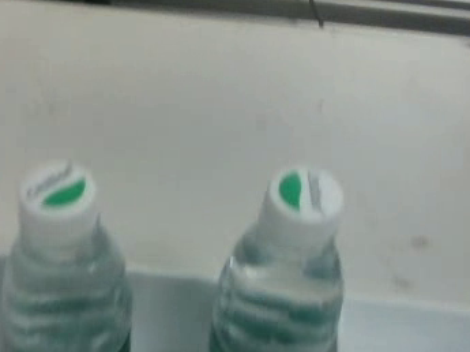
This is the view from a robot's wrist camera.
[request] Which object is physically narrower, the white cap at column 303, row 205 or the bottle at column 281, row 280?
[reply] The white cap
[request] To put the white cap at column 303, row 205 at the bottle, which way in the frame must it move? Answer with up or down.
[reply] Down
